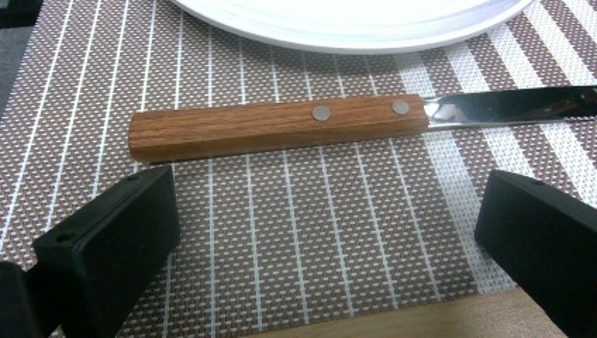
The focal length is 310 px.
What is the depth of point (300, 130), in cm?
9.8
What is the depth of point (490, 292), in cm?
8.8
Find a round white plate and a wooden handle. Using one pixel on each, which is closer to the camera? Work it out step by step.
Round white plate: pixel (328, 26), depth ≈ 11.9 cm
Wooden handle: pixel (172, 135), depth ≈ 9.4 cm
Depths: 9.4 < 11.9
Closer to the camera: wooden handle
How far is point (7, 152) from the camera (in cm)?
10.5
